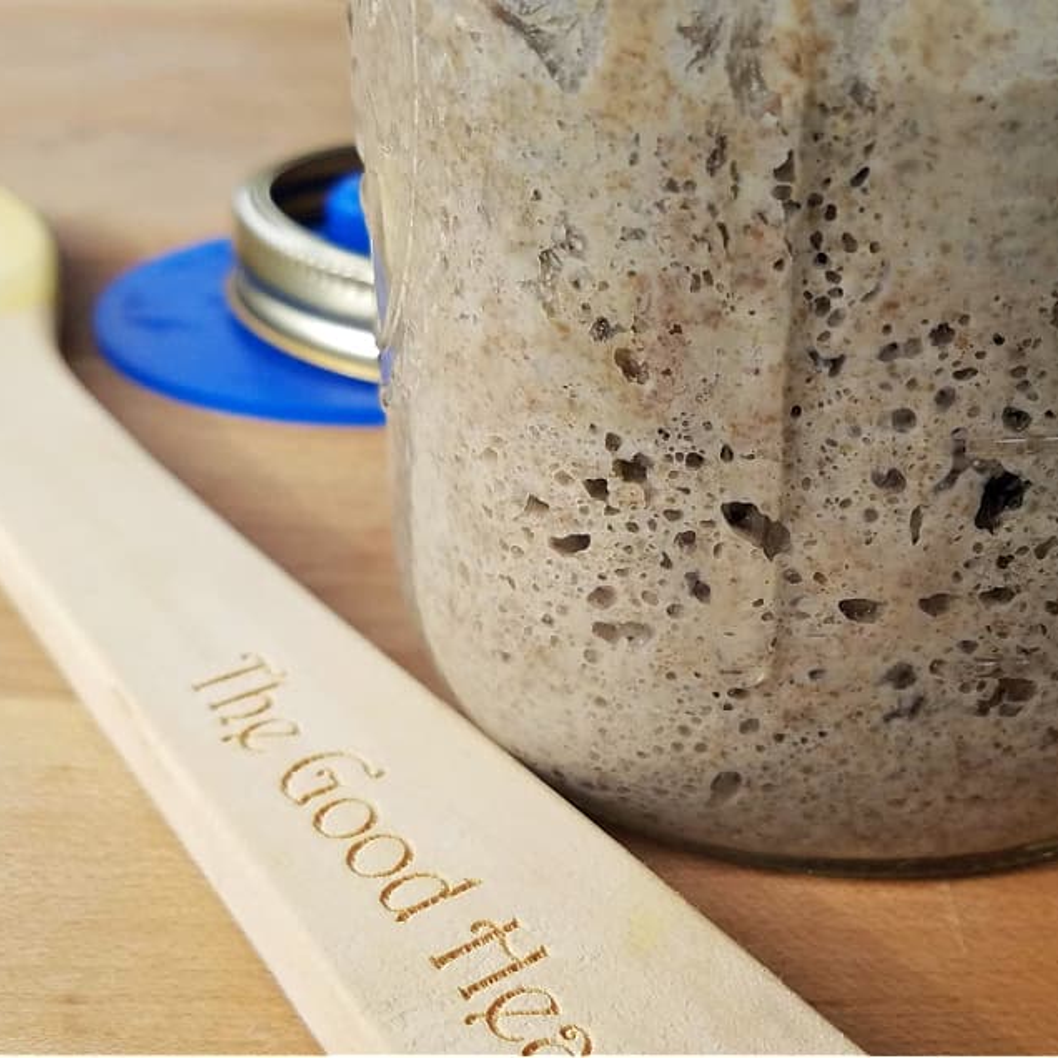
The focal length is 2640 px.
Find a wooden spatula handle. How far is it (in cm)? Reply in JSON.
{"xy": [321, 761], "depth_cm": 32.0}
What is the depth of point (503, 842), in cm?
31.0
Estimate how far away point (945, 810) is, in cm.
31.2
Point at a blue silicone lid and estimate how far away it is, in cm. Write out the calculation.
Location: (210, 338)
Opposite edges: (92, 311), (375, 383)
Size in pixels = √((375 − 92)² + (383 − 311)²) = 292 px
Actual size ≈ 4.8 cm
Distance = focal length × actual size / size in pixels = 2640 × 4.8 / 292 = 43.4 cm
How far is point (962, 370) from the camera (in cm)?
28.9
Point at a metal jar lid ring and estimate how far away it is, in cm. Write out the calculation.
Location: (301, 268)
Opposite edges: (271, 167), (331, 370)
Size in pixels = √((331 − 271)² + (370 − 167)²) = 212 px
Actual size ≈ 3.5 cm
Distance = focal length × actual size / size in pixels = 2640 × 3.5 / 212 = 43.6 cm
